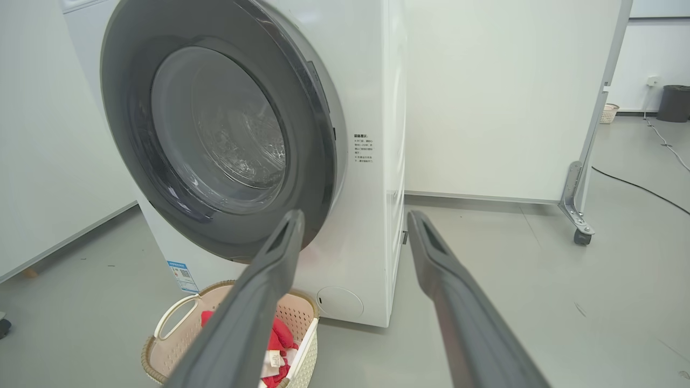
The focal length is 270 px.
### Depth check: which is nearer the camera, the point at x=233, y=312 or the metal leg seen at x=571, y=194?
The point at x=233, y=312.

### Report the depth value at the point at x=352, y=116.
37.7 centimeters.

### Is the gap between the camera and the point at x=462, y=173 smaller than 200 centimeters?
Yes.

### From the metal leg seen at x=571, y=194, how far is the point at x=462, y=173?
36.9 centimeters.

